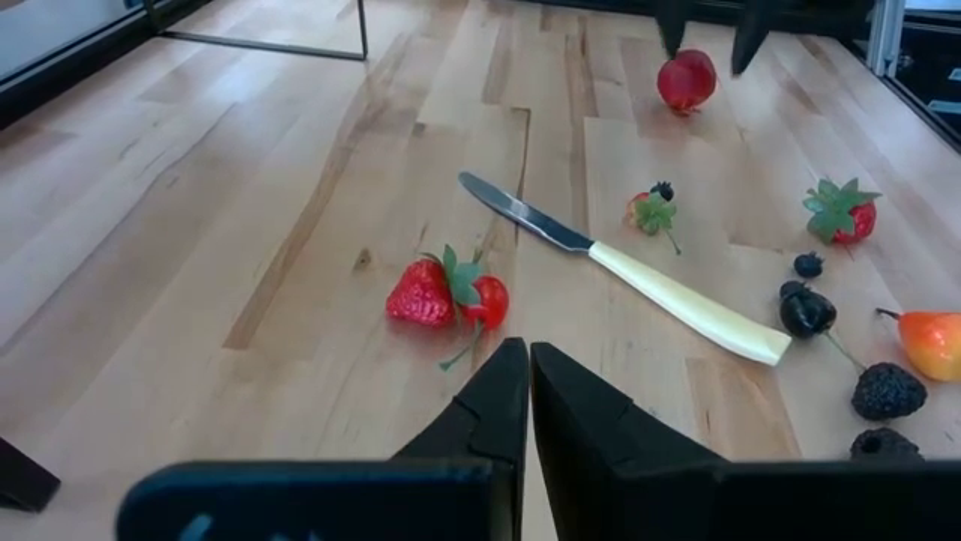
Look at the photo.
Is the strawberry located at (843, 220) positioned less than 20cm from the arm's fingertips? No.
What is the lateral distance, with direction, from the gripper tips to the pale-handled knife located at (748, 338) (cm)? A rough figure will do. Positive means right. 12
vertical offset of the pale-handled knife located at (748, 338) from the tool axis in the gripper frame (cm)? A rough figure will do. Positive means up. -5
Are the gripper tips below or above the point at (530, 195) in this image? Below.
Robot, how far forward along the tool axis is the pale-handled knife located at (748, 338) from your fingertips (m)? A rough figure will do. 0.11
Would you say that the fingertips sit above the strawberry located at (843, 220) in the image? No.
